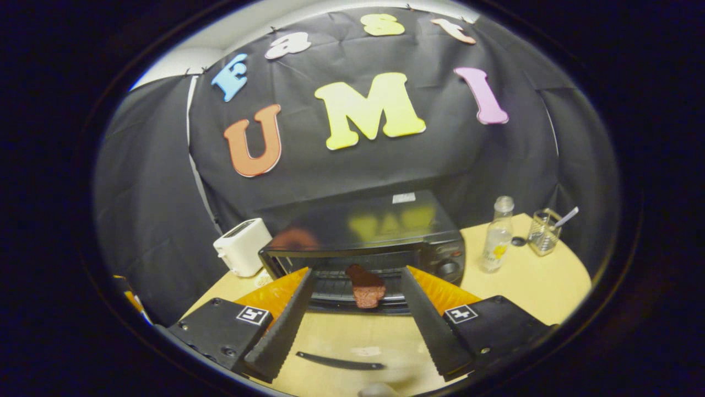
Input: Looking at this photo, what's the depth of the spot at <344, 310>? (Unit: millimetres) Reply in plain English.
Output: Measured from the camera, the spot at <344, 310> is 296 millimetres away.
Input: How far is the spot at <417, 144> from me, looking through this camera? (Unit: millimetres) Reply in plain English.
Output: The distance from the camera to the spot at <417, 144> is 530 millimetres.
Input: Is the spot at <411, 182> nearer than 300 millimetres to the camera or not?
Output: nope
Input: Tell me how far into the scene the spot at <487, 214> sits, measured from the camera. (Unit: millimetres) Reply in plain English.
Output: The depth at the spot at <487, 214> is 530 millimetres.
